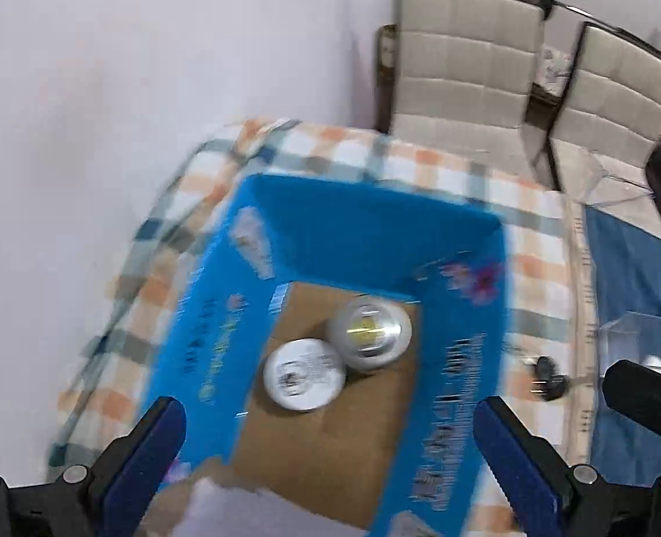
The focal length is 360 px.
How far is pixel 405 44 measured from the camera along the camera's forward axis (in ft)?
2.481

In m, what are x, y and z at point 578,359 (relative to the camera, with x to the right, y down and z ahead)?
(0.278, 0.095, 0.315)

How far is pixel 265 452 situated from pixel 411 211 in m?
0.258

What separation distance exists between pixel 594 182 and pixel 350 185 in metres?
0.880

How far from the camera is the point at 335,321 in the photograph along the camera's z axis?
30.3 cm

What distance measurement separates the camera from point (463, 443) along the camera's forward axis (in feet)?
0.727

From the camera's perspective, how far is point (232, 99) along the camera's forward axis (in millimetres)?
455

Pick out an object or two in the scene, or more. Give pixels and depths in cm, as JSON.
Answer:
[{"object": "open blue box", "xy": [447, 399], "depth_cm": 26.5}, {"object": "white-topped round tin", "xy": [303, 376], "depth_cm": 29.8}]

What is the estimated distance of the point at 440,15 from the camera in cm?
67.8

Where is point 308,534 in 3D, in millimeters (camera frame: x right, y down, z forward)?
(-19, 233, 247)

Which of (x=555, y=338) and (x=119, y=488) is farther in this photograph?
(x=555, y=338)

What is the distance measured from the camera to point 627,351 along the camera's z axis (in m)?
0.309

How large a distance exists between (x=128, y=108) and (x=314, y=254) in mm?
247

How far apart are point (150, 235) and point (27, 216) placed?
147 millimetres

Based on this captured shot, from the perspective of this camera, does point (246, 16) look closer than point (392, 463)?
No

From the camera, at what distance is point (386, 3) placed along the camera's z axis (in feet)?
3.358

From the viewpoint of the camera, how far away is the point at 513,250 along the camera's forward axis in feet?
1.250

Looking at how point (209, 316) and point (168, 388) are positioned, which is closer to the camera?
point (168, 388)
